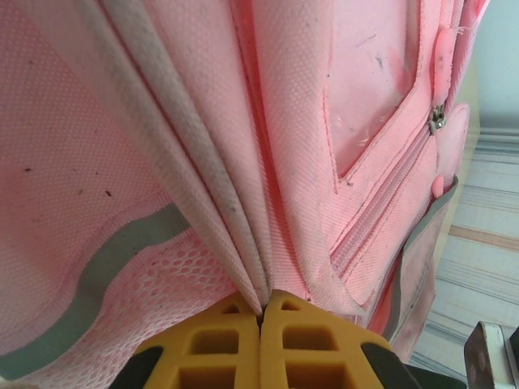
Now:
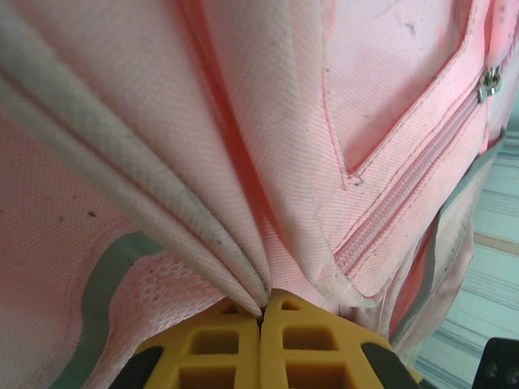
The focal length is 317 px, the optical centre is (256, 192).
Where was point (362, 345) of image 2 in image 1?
on the gripper
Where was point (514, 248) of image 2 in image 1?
[497, 240]
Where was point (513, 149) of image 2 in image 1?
[491, 145]
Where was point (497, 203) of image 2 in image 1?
[479, 198]
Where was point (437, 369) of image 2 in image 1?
[431, 362]
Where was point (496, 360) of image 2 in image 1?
moved
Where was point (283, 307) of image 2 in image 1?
on the gripper
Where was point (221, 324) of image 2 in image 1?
on the gripper
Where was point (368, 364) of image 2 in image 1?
on the gripper
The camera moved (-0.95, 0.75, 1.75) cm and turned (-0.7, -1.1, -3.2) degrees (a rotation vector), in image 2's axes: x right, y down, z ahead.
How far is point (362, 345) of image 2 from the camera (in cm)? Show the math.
Match in image 1: it moves with the camera, so can't triangulate
Depth ≈ 6.3 cm
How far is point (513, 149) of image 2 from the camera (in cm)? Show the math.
Match in image 1: (491, 145)
Lens distortion: small
With the camera's turn undone = (491, 145) rotated by (0.7, 1.1, 3.2) degrees = (503, 154)
Disparity in x = 503 - 513 = -10 px
Pixels from centre = 503 - 256 = 247 px
Depth = (focal length * move right - pixels from centre * move ahead) / disparity = (317 * (-0.95) - 247 * 1.75) / (-10) = (-301.15 - 432.25) / (-10) = -733.4 / (-10) = 73.3 cm
